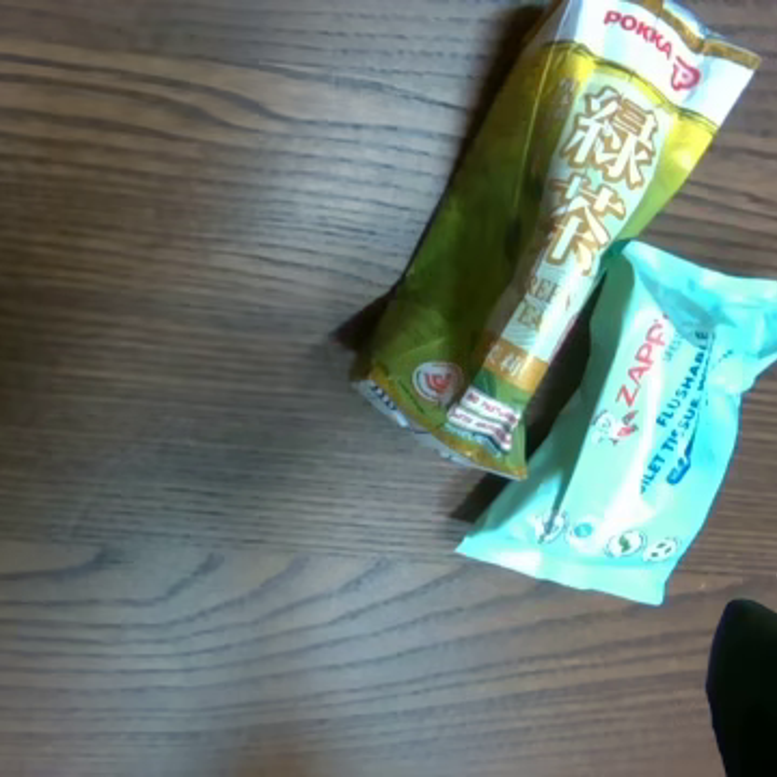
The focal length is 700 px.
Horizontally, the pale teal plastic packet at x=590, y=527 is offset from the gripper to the right.
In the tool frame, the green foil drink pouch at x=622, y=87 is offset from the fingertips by 7.3 centimeters right, 6.4 centimeters up and 11.7 centimeters forward.
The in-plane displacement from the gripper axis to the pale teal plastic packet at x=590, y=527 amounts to 8.7 centimeters right and 7.1 centimeters down.
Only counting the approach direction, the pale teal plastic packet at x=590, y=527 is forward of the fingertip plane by 11.8 centimeters.
